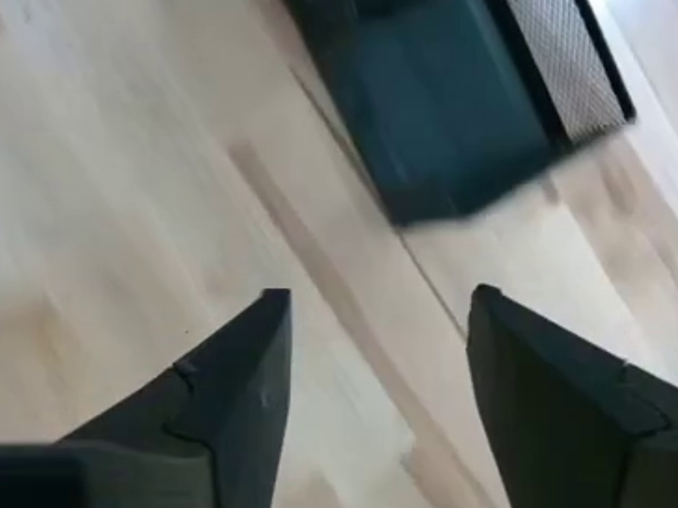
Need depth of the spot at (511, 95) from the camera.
295 mm, roughly.
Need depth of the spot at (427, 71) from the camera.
280 mm, roughly.
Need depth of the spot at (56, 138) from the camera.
226 mm, roughly.
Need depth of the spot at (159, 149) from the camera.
239 mm, roughly.
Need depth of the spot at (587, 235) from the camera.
311 mm, roughly.
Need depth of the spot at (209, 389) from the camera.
69 mm, roughly.
